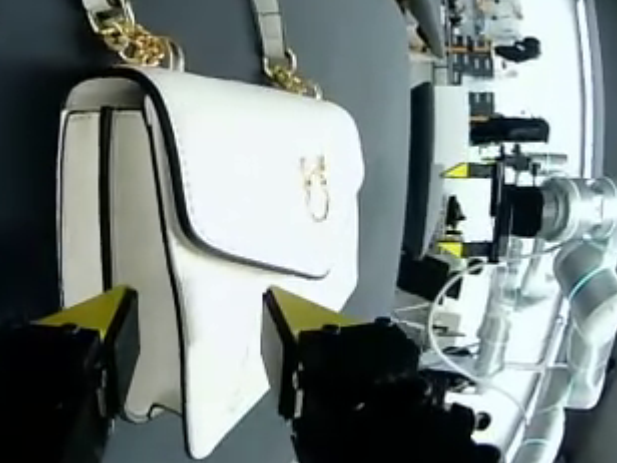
In the comparison between the surface at 431,171 and the surface at 403,171, the closer to the camera is the surface at 403,171.
The distance between the lens and the surface at 111,461 is 184mm.
The surface at 417,257 lies at roughly 1740mm from the camera.
Looking at the surface at 483,115 and the surface at 83,333, the camera sits closer to the surface at 83,333.
